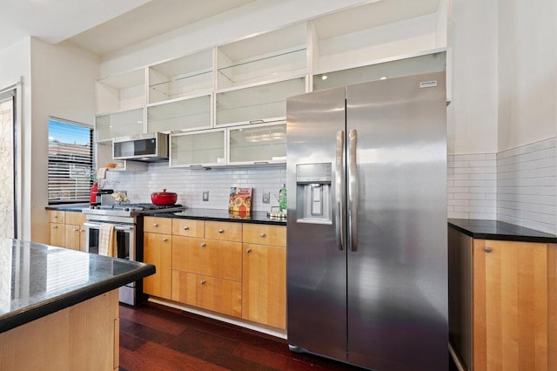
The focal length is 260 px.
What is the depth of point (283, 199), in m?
2.529
